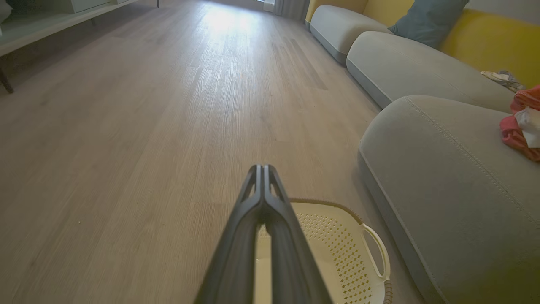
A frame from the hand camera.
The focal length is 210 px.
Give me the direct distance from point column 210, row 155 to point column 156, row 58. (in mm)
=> 862 mm
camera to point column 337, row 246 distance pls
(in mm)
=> 517 mm
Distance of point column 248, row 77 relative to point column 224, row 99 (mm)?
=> 310 mm
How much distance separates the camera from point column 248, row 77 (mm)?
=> 1255 mm
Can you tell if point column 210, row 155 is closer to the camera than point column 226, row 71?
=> yes
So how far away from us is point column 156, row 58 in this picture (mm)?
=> 1207 mm
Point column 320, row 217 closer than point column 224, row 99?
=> yes
